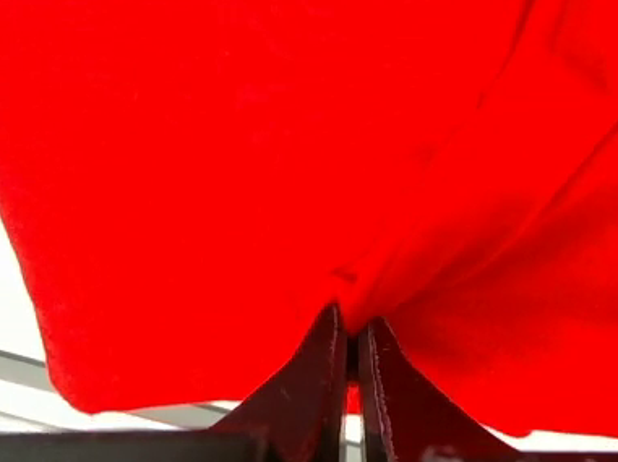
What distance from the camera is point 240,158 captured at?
0.13 metres

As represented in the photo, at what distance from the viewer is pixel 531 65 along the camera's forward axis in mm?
113

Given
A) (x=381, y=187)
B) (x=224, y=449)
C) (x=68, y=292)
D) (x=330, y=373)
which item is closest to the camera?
(x=224, y=449)

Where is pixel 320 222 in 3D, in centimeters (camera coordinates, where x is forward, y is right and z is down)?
(13.6, 0.3, -0.2)

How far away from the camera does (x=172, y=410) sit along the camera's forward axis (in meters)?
0.19

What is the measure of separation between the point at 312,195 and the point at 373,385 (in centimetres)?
4.7

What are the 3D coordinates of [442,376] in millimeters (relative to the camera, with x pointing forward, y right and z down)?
(153, 32, 36)

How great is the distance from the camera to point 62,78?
126 millimetres

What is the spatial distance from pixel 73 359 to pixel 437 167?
0.10 m

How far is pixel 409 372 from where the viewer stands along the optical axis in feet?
0.34

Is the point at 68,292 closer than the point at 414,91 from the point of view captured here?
No

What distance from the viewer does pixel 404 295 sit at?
14.2cm

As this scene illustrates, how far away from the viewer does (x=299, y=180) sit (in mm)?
132

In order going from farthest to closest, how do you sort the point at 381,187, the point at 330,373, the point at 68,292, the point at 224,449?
the point at 68,292
the point at 381,187
the point at 330,373
the point at 224,449

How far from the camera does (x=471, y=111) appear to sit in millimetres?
120

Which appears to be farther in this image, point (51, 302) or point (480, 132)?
point (51, 302)

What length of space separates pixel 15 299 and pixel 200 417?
0.06m

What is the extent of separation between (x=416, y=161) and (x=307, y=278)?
0.04 m

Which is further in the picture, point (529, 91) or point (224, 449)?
point (529, 91)

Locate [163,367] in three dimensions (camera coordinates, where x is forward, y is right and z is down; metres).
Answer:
(0.162, -0.036, 0.034)

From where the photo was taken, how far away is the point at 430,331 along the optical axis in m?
0.15

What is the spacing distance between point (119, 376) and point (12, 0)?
3.55 inches

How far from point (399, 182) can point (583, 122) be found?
3.7cm
